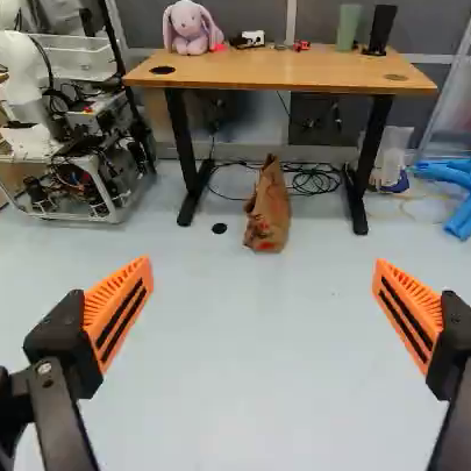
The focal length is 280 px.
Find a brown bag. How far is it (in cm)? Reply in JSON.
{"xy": [268, 211], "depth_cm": 115.8}
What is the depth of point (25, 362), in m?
0.913
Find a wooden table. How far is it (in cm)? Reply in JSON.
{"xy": [279, 72], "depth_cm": 99.9}
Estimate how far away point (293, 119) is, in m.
1.670
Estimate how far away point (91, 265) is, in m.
1.208
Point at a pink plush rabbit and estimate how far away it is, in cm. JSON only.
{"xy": [192, 27], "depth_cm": 110.7}
